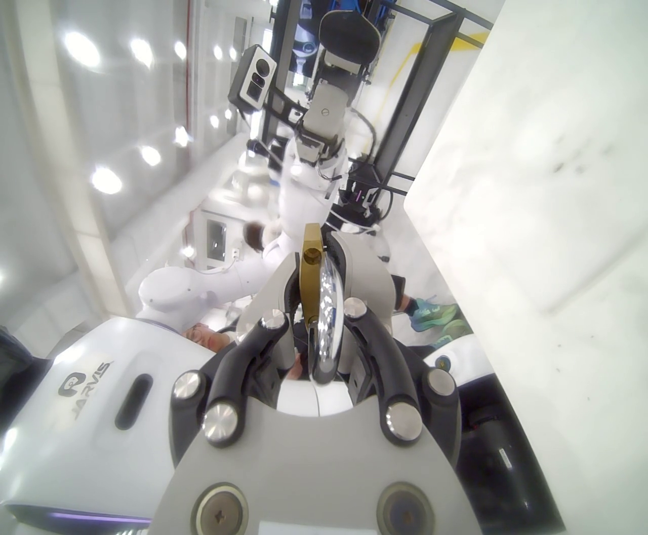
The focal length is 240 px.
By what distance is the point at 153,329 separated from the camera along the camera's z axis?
0.398 meters

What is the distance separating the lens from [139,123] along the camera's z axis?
11.028 feet

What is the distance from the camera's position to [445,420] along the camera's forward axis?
2.46 inches

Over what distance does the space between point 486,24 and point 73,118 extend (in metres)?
3.536

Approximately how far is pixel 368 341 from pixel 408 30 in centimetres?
420.3

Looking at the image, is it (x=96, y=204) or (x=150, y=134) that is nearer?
(x=96, y=204)

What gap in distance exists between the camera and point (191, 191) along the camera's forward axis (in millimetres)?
4514

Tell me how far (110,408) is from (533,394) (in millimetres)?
466

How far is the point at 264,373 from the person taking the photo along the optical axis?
7.5 cm

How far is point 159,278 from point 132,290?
4.204m

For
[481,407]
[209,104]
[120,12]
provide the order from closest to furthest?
[481,407] → [120,12] → [209,104]

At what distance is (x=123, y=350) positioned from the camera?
0.334 m

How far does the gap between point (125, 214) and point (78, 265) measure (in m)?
0.930

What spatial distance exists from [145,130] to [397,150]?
392.1cm

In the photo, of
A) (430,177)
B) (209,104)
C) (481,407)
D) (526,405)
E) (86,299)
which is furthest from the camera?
(209,104)

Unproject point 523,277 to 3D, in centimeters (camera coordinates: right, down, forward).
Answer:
(22.7, 2.2, 25.8)

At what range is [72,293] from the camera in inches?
124.60

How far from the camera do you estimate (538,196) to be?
25.6 centimetres

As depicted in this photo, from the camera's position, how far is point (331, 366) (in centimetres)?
8.9

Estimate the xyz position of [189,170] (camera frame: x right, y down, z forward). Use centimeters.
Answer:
(-248.1, -168.6, 466.5)

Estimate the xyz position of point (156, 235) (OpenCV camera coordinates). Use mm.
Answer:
(-2722, -387, 4072)

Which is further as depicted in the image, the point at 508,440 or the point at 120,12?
the point at 120,12

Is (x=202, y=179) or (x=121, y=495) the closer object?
(x=121, y=495)
